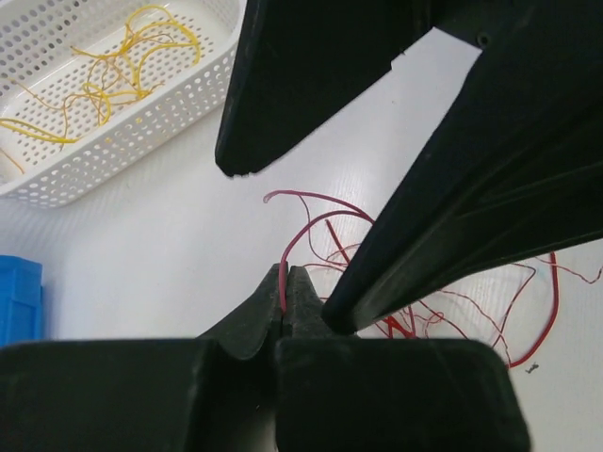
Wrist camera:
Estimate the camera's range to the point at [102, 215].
40.6 cm
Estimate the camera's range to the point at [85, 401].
3.0 cm
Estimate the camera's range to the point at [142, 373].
3.2 cm
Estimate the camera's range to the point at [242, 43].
9.6 cm
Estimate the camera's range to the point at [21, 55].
44.8 cm
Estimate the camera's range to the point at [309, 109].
11.2 cm
